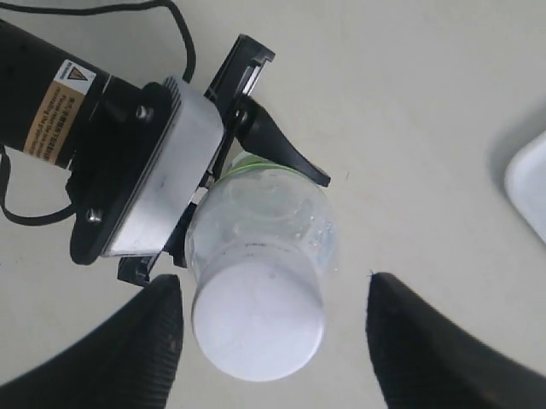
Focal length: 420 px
How far apart, point to point, are the cap near (x=258, y=327) and pixel (x=249, y=201)?
0.059 meters
Estimate the true distance between pixel (x=293, y=337) and the tray near (x=530, y=184).
0.305 meters
Let me know how far beyond the cap near (x=258, y=327) pixel (x=247, y=175) sits along the viewing direction.
0.065 meters
